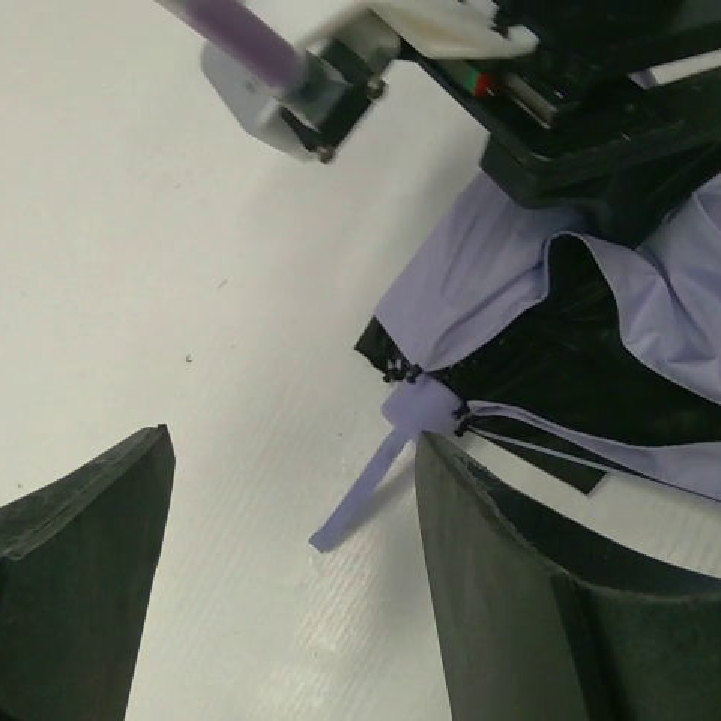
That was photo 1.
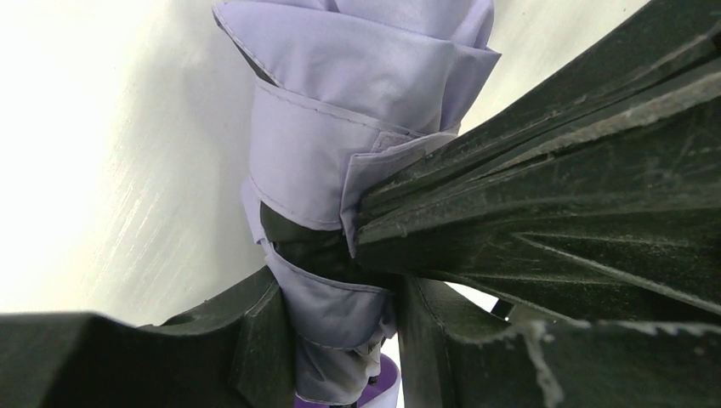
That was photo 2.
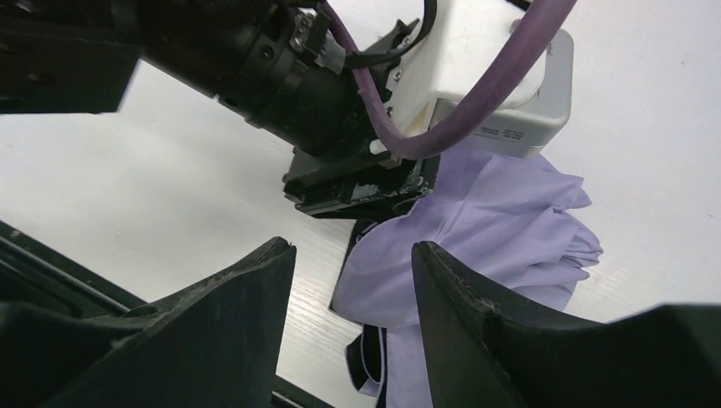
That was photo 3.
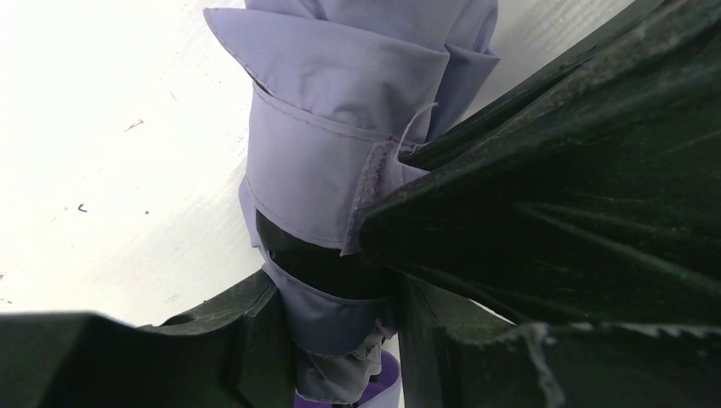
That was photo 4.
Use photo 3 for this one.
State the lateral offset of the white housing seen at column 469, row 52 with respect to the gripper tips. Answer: 3.7 cm right.
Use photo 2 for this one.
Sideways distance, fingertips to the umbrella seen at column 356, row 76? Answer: 0.3 cm right.
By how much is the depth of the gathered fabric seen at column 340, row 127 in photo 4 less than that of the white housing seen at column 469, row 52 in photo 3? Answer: 2.8 cm.
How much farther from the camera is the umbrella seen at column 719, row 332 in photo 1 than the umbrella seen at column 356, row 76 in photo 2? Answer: 14.1 cm.
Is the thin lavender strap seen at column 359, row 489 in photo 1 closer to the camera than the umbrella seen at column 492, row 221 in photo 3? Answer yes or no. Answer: No.
